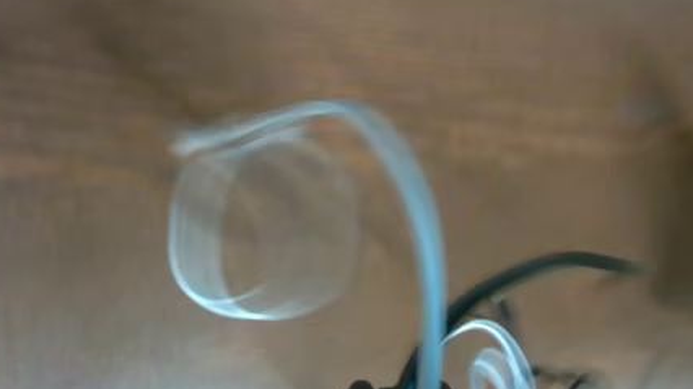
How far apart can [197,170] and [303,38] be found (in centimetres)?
11.0

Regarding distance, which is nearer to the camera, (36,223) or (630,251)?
(36,223)

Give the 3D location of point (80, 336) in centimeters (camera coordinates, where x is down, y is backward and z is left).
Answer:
(7.2, -27.8, 13.4)

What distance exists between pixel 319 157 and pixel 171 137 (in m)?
0.09

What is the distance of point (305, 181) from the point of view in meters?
0.34

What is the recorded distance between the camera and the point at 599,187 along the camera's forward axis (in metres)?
0.44

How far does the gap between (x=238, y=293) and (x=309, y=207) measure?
0.07m

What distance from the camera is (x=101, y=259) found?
28.8 cm

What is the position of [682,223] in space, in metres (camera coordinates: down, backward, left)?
(0.027, -0.474, -0.322)

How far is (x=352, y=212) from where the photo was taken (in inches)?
13.61

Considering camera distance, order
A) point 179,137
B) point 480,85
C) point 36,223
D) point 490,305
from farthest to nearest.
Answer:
point 480,85 → point 490,305 → point 179,137 → point 36,223

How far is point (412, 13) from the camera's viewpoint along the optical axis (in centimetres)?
38.6

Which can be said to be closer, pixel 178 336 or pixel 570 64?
pixel 178 336

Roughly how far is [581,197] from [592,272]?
64mm

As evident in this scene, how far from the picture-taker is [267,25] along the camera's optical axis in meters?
0.34

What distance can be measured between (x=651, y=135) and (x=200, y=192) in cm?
40.8

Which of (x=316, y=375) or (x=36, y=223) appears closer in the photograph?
(x=36, y=223)

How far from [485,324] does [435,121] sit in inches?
5.99

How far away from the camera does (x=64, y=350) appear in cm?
27.5

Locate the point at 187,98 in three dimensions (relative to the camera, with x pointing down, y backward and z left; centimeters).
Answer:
(-5.4, -31.6, 9.0)

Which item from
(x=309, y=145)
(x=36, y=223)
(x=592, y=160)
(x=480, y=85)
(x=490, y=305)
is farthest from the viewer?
(x=592, y=160)

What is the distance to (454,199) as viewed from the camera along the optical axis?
37.9 cm

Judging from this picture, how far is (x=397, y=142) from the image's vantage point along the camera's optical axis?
367mm
